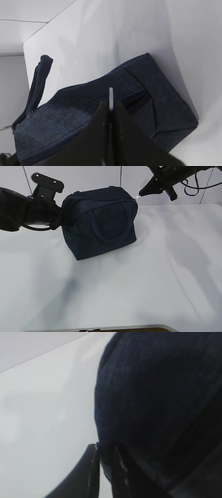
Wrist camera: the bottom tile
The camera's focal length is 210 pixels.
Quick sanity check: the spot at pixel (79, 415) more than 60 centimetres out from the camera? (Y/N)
N.

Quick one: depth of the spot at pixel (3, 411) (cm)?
That's 30.7 centimetres.

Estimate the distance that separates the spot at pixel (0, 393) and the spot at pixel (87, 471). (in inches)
I'd say 11.5 inches.

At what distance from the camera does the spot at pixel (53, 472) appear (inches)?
I'd estimate 9.5 inches.

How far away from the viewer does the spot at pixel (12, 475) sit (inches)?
Close to 9.9 inches.

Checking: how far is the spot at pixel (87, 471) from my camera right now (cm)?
Maybe 9.5 centimetres.

